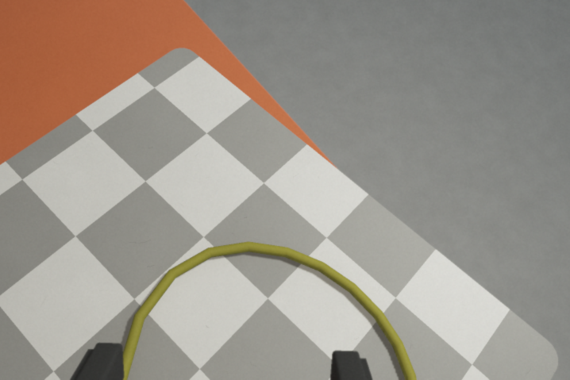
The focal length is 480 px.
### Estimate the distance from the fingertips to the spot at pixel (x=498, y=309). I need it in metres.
Roughly 0.227 metres

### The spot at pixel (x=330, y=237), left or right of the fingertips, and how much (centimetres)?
Right 5.5 centimetres

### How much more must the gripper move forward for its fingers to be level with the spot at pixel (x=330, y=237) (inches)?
Roughly 6.7 inches

